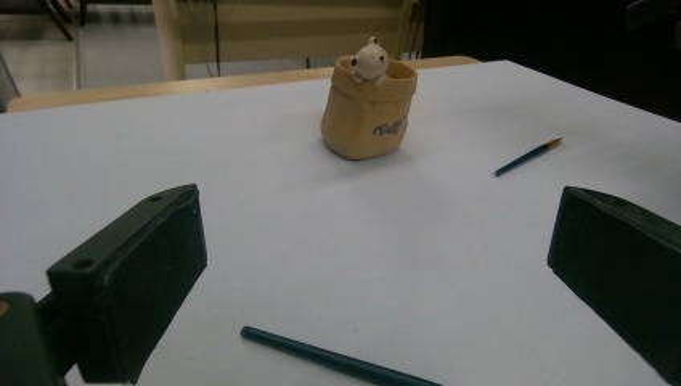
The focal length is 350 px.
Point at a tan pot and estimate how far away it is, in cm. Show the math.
Location: (365, 119)
Edges: (328, 100), (406, 117)
Apparent size = sqrt((406 - 328)^2 + (117 - 100)^2) = 80 px
True size ≈ 7.5 cm
Distance = focal length * true size / apparent size = 350 * 7.5 / 80 = 32.8 cm
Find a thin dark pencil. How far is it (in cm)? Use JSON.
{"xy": [350, 365], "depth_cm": 17.0}
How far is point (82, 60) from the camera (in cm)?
229.5
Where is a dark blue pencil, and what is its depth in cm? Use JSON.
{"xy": [554, 142], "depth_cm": 40.2}
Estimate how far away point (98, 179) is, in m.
0.267
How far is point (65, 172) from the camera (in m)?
0.268
